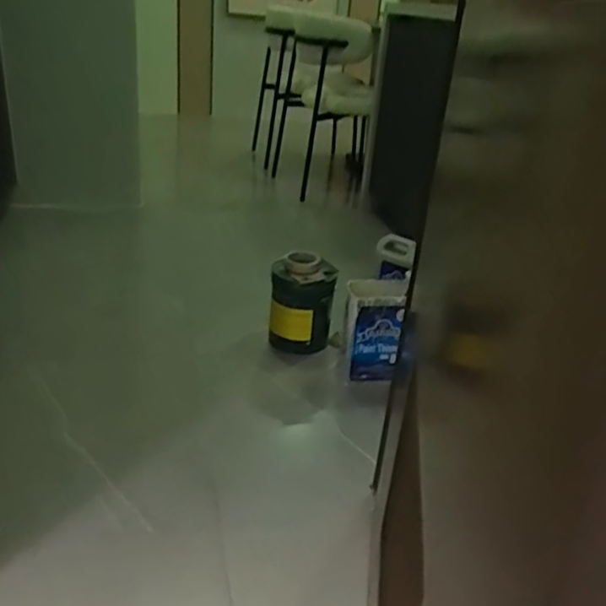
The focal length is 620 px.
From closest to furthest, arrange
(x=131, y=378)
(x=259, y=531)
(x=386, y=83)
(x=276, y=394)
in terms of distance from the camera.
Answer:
1. (x=259, y=531)
2. (x=276, y=394)
3. (x=131, y=378)
4. (x=386, y=83)

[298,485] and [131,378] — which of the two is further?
[131,378]

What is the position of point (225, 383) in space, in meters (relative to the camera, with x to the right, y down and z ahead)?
(-0.201, 0.209, 1.616)

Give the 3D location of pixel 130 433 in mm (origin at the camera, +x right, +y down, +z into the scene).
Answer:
(-405, 306, 1458)

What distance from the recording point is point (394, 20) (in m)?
2.607

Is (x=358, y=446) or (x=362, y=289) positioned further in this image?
(x=362, y=289)

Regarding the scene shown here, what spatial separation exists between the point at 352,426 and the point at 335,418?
0.043 m

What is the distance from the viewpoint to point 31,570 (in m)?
0.956

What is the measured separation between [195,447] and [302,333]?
432 mm

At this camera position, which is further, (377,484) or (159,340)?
(159,340)

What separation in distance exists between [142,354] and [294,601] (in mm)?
867

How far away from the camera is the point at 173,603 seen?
3.046 ft

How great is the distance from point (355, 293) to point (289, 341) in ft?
0.697

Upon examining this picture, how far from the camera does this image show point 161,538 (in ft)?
3.366

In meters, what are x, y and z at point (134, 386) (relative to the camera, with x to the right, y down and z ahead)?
(-0.427, 0.211, 1.576)

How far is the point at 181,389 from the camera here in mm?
1578

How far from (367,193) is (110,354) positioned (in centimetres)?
165.4

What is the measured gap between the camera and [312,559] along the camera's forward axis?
3.282 feet

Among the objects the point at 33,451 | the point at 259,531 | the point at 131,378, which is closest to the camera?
the point at 259,531

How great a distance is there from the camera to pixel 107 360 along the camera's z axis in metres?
1.629

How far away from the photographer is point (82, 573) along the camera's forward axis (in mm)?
961

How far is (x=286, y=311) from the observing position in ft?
5.079

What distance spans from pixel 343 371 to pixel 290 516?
530 millimetres
